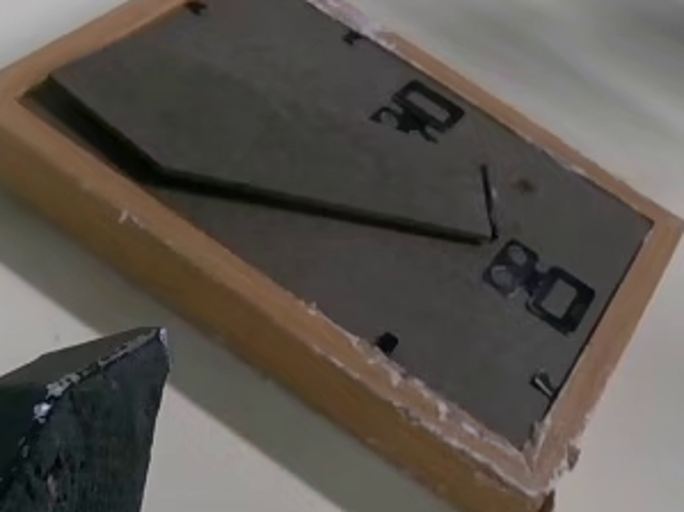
Measure the fold-out stand at pixel (280, 165) to point (58, 56), straight line. Reply in plain English. Best guess: 0.061 metres.
